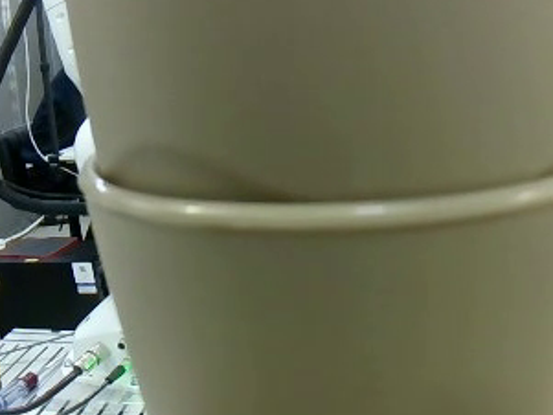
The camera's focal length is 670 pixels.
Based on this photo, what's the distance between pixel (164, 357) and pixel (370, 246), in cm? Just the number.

3.1

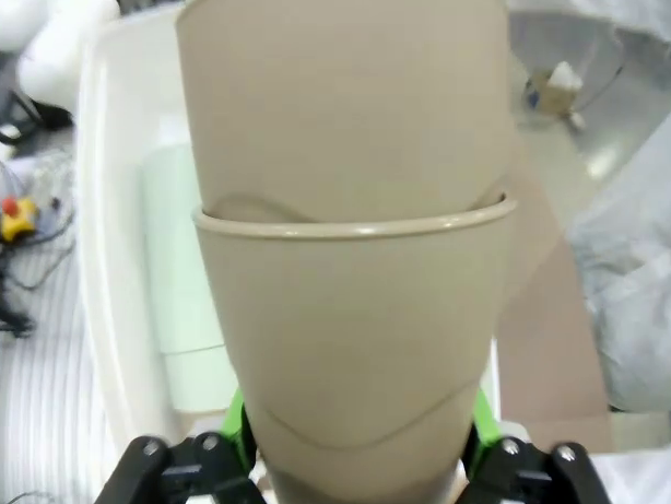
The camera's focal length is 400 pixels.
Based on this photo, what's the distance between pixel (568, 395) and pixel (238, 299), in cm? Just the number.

52.1

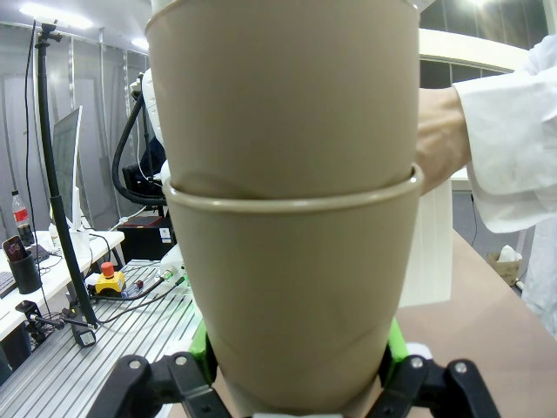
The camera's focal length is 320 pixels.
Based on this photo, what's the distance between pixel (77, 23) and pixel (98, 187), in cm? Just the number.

200.6

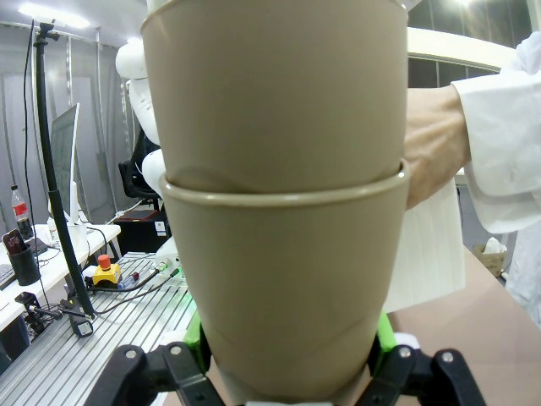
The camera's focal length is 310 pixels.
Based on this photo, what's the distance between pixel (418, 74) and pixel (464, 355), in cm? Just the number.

660.1

